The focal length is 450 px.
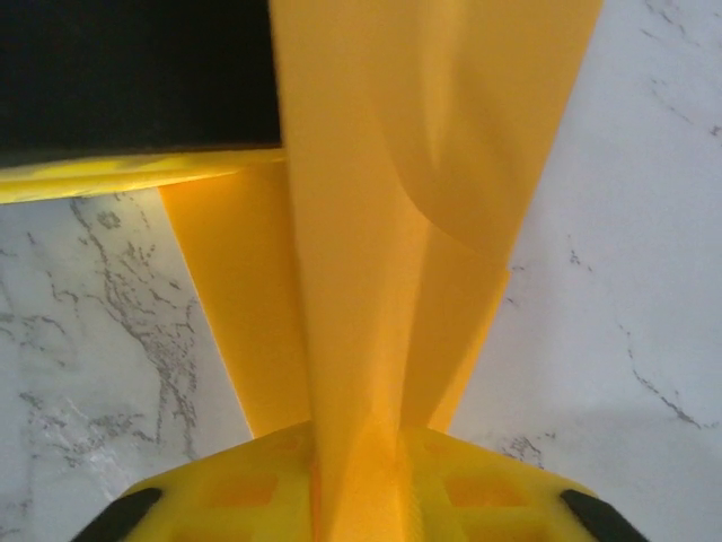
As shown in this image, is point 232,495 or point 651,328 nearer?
point 232,495

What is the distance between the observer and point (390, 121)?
105 mm

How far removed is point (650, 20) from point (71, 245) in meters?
0.159

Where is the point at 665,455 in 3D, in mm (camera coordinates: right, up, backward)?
(70, -41, -101)

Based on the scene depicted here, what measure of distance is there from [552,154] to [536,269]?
30mm

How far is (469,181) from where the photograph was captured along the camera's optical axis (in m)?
0.106

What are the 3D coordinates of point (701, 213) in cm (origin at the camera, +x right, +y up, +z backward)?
(8.5, 1.5, -10.9)

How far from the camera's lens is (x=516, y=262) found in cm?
10.7

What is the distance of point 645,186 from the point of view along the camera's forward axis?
11.0cm

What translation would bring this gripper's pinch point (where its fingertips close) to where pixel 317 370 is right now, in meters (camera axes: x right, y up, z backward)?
(-0.010, 0.015, -0.002)

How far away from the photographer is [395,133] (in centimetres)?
10.5

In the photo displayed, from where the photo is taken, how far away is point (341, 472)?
0.092 meters

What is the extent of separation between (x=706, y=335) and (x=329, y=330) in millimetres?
90

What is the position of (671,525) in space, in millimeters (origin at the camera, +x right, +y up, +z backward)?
(70, -56, -98)

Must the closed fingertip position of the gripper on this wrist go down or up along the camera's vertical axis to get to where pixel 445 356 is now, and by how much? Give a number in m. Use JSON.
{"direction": "up", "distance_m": 0.018}

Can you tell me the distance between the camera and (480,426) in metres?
0.101

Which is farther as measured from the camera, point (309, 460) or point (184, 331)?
point (184, 331)

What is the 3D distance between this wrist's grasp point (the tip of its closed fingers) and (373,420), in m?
0.006

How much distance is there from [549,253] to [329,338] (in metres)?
0.057

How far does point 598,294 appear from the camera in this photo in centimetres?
10.6

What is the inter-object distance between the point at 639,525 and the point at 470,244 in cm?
7.3

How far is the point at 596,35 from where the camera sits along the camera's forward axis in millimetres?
116

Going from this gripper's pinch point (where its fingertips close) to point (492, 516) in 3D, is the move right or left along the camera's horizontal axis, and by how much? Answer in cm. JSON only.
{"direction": "right", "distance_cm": 1.7}

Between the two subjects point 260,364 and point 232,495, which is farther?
point 260,364

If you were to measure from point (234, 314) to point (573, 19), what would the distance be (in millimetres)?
115
